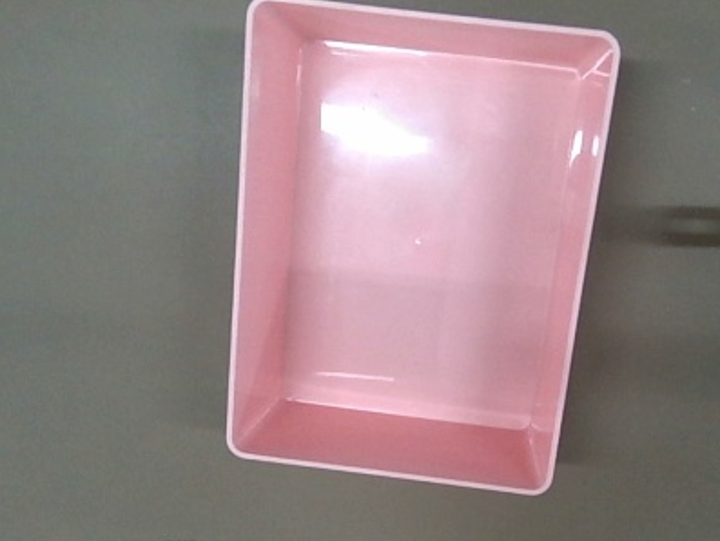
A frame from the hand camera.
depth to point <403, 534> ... 62.0 cm
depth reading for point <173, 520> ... 65.5 cm
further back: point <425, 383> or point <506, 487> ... point <425, 383>
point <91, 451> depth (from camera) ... 65.9 cm
